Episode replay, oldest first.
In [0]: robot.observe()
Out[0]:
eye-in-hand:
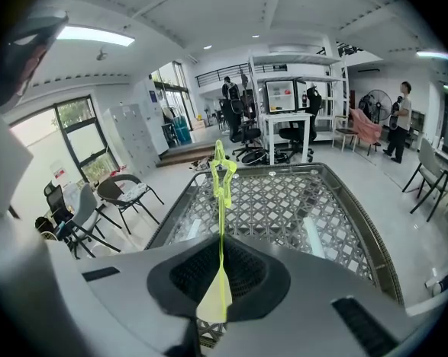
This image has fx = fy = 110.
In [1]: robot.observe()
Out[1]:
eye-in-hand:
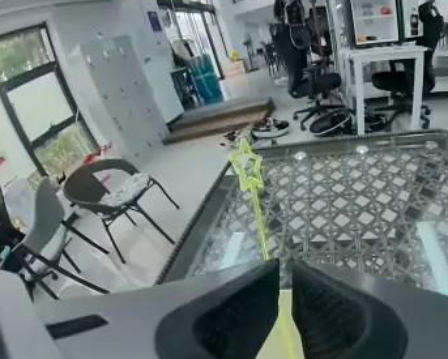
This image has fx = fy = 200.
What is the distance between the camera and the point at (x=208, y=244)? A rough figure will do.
Approximately 0.38m.
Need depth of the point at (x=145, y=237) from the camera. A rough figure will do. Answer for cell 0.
I'd estimate 1.06m.
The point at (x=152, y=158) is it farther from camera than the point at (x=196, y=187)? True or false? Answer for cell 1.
true
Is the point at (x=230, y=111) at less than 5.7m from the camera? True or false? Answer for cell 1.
true
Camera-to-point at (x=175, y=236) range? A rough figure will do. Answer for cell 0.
Somewhere near 0.31m.
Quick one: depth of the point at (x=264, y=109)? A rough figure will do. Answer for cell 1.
Estimated at 2.53m.
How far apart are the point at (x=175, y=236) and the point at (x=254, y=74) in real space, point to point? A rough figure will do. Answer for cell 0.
Roughly 2.40m.
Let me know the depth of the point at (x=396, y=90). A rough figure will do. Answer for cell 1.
1.13m, roughly.
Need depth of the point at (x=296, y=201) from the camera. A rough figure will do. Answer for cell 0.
About 0.32m from the camera.
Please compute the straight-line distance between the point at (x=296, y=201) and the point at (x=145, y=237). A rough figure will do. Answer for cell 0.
Around 1.46m.
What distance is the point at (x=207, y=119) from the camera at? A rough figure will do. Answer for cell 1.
It's about 3.04m away.
